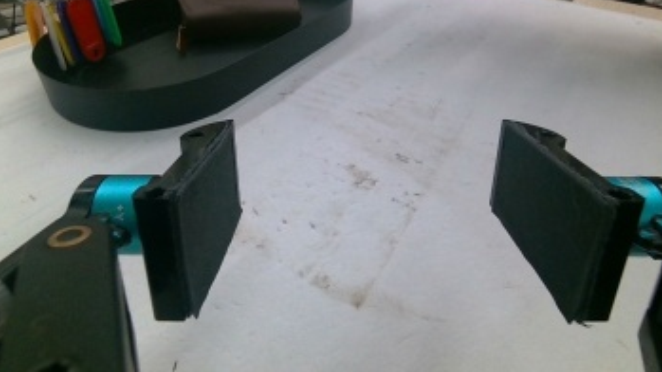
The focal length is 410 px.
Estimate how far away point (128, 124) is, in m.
0.252
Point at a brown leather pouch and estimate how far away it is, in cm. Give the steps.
Position in the image: (239, 8)
Endpoints: (182, 17), (297, 0)
Size in the image = sqrt((297 - 182)^2 + (17 - 0)^2) = 116 px
Real size: about 10.2 cm
Depth = focal length * real size / size in the image = 410 * 10.2 / 116 = 36.1 cm
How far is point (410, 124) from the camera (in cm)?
27.2
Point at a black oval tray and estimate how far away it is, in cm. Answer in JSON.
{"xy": [158, 92], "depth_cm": 24.4}
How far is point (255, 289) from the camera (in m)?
0.170
